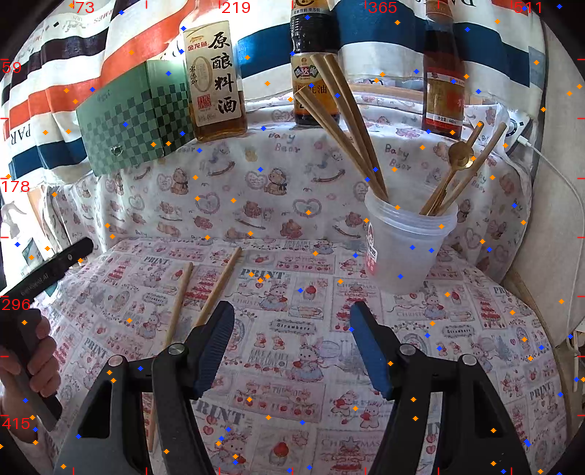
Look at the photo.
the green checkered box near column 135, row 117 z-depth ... 19 centimetres
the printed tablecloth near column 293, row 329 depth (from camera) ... 20 centimetres
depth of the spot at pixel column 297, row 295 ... 24 centimetres
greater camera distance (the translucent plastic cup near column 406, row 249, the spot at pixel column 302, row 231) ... the spot at pixel column 302, row 231
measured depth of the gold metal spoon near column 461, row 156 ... 15 centimetres
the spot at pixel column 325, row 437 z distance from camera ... 12 centimetres
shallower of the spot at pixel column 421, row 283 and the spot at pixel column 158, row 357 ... the spot at pixel column 158, row 357
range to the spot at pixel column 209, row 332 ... 9 centimetres
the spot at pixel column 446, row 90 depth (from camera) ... 19 centimetres
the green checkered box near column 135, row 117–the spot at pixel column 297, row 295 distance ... 30 centimetres
